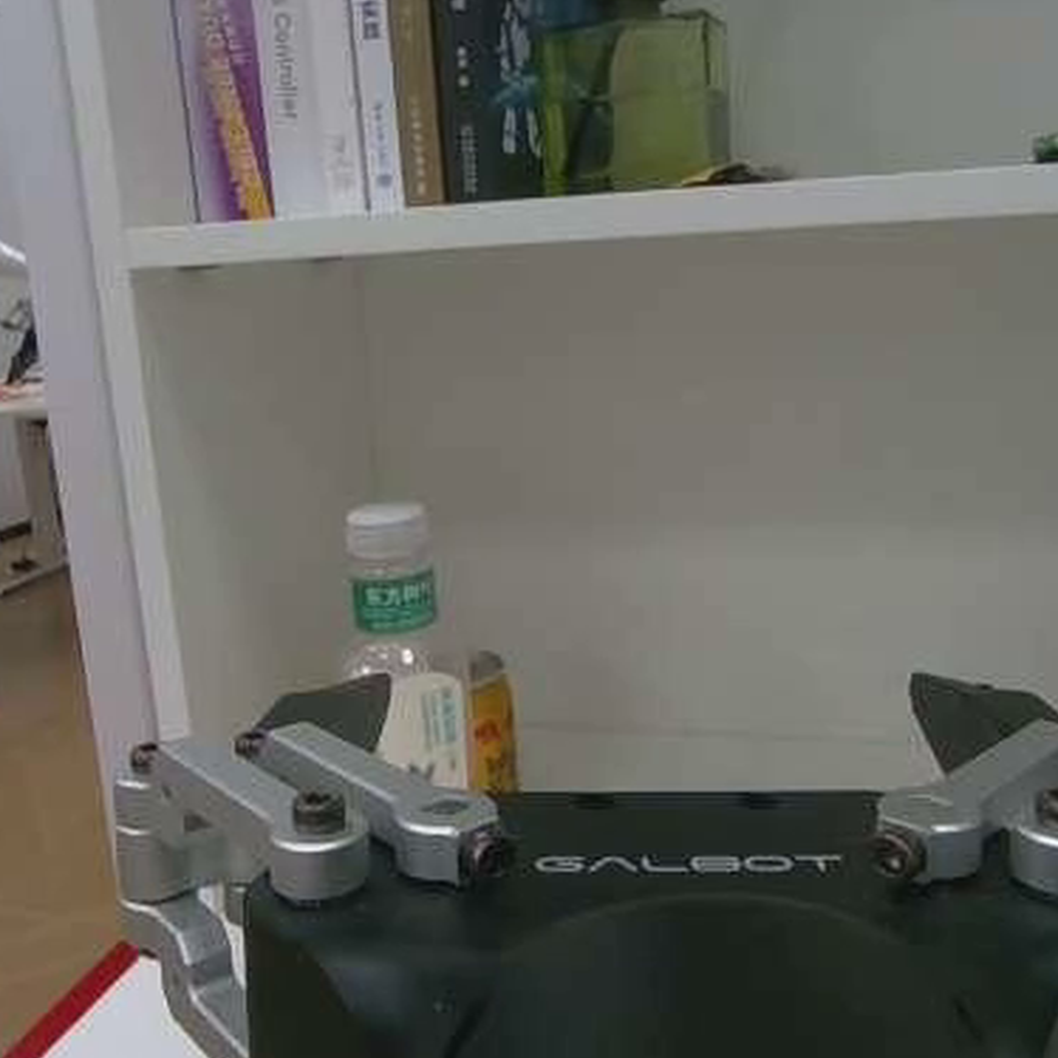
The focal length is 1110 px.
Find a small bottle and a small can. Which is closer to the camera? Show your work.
Small bottle: at (632, 83), depth ≈ 55.2 cm
Small can: at (493, 705), depth ≈ 62.5 cm
Depths: 55.2 < 62.5
Closer: small bottle
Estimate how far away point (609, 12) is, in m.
0.555
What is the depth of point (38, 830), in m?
2.207
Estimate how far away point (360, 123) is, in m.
0.525
